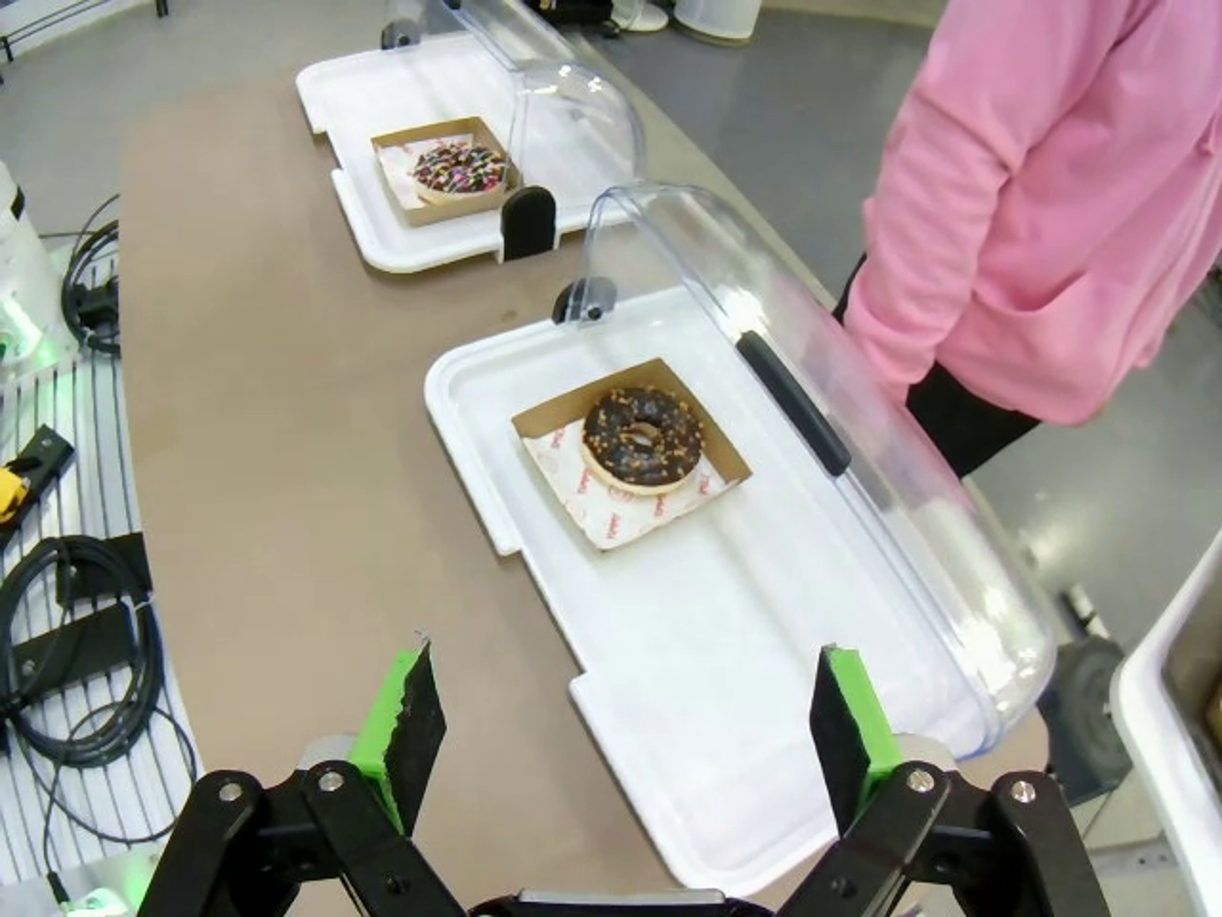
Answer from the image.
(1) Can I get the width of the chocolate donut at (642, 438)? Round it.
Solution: roughly 9 centimetres
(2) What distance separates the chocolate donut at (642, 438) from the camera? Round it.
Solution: Its depth is about 53 centimetres.
